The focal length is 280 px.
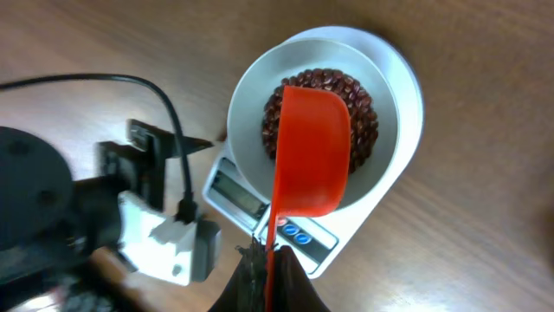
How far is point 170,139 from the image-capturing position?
22.9 cm

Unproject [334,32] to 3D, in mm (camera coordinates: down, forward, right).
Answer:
(-97, 222, 47)

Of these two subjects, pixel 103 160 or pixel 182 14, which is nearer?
pixel 103 160

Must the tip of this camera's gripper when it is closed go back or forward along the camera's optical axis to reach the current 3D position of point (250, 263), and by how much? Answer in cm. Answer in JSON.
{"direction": "back", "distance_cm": 1.8}

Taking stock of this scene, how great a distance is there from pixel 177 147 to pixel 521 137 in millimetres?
277

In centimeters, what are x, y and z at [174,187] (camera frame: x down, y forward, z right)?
(4.0, 34.7, -12.4)

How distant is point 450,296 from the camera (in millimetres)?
254

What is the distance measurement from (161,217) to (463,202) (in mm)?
247

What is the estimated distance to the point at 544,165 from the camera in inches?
8.56

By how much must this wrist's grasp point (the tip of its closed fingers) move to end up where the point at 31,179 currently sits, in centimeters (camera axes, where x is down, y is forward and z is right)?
(-2.3, 3.9, -11.7)

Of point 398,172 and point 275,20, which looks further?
point 275,20

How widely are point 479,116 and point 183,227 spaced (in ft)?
0.811

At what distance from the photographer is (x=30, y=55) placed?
40.5cm

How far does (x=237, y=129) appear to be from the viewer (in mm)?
219

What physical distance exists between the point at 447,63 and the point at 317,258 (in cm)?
20.9

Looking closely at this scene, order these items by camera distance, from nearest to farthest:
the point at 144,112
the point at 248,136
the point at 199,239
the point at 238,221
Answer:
the point at 199,239
the point at 248,136
the point at 238,221
the point at 144,112

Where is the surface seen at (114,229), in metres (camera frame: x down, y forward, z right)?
(0.057, 0.216, -0.124)

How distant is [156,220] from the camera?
20.3cm

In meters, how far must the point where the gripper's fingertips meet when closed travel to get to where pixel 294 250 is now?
0.199

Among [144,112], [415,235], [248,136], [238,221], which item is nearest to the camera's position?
[248,136]

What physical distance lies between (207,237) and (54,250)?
0.098 meters

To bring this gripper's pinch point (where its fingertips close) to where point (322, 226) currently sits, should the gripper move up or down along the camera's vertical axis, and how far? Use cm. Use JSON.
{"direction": "down", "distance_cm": 3.2}

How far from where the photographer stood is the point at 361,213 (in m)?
0.250

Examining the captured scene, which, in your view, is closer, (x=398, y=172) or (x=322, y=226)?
(x=398, y=172)

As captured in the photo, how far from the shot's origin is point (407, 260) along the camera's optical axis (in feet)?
0.863

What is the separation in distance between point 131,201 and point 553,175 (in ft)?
1.075

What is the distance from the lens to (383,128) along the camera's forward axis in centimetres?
20.0
